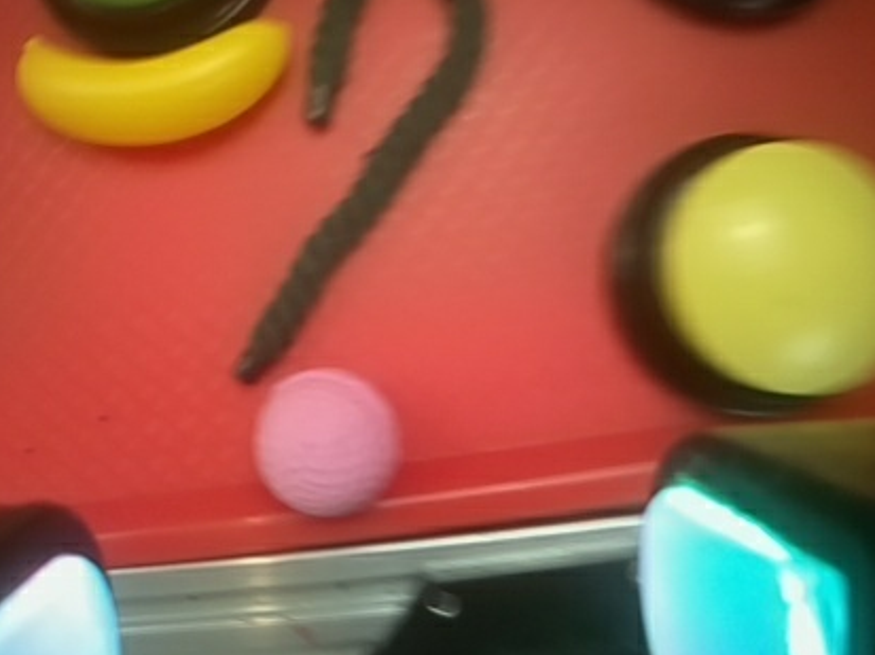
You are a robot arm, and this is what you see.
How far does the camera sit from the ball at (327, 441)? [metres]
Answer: 0.191 metres.
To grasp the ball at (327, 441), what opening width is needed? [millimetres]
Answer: 41 millimetres.
